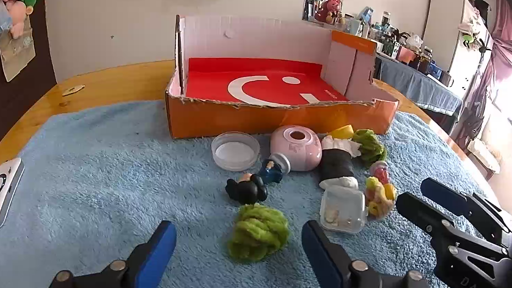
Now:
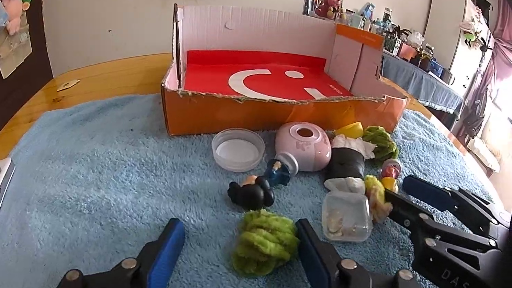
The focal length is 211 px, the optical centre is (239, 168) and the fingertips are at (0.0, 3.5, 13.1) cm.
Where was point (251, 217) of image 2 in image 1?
[246, 209]
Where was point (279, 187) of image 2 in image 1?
[272, 184]
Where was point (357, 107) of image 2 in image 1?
[348, 111]
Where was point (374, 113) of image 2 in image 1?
[364, 116]
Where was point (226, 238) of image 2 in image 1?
[223, 230]
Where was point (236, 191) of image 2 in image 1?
[233, 187]
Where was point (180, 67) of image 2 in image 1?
[182, 75]
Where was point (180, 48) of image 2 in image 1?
[182, 57]
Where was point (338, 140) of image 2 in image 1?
[327, 142]
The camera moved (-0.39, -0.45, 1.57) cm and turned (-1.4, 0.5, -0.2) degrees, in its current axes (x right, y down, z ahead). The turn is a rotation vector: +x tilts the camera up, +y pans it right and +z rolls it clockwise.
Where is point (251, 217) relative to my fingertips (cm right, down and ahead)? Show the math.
In image 1: (246, 209)
Lens distortion: too large to triangulate
Depth by eye ~ 11.6 cm
Right of the camera = (x - centre x) * depth / focal length = (251 - 239) * 11.6 / 211 = 0.7 cm
Down from the camera = (y - centre y) * depth / focal length = (217 - 168) * 11.6 / 211 = 2.7 cm
Offset = (right, down, depth) - fingertips = (0.7, 2.7, 11.6) - (0.0, 3.5, 13.1) = (0.7, -0.8, -1.5) cm
Would closing now pinch that exact spot? maybe
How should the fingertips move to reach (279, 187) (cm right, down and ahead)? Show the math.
In image 1: (272, 184)
Lens distortion: small
With the camera's turn undone = (272, 184) rotated by (1.4, -0.5, 0.2) degrees = (270, 179)
Shift in x = 270 - 279 = -9 px, too small to triangulate
Depth by eye ~ 14.9 cm
Right of the camera = (x - centre x) * depth / focal length = (279 - 239) * 14.9 / 211 = 2.8 cm
Down from the camera = (y - centre y) * depth / focal length = (187 - 168) * 14.9 / 211 = 1.3 cm
Offset = (right, down, depth) - fingertips = (2.8, 1.3, 14.9) - (0.0, 3.5, 13.1) = (2.8, -2.2, 1.8) cm
Would closing now pinch that exact spot? no
